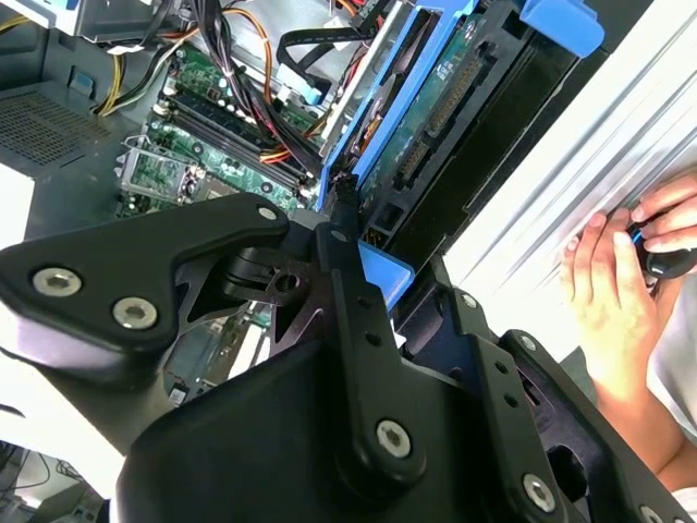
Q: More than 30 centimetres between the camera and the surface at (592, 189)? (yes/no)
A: yes
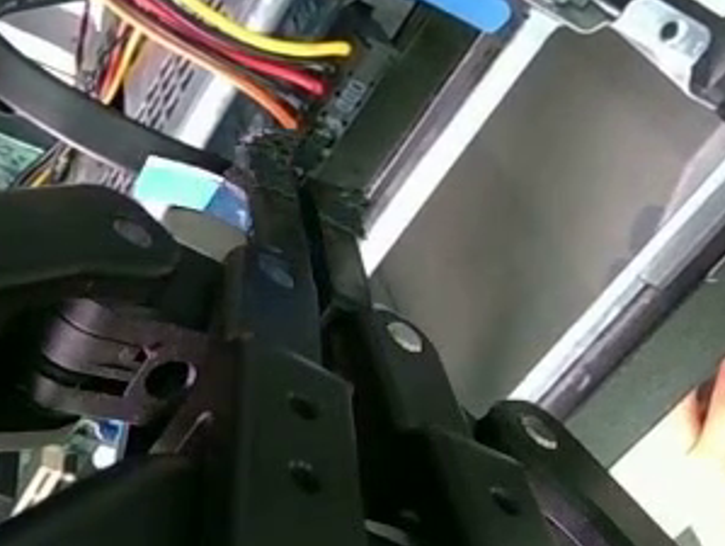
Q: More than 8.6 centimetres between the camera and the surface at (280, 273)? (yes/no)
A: yes
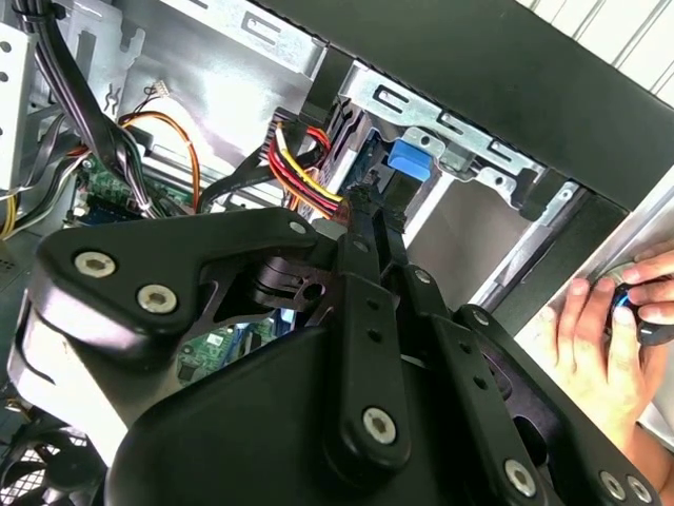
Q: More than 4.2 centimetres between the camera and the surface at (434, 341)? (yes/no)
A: yes
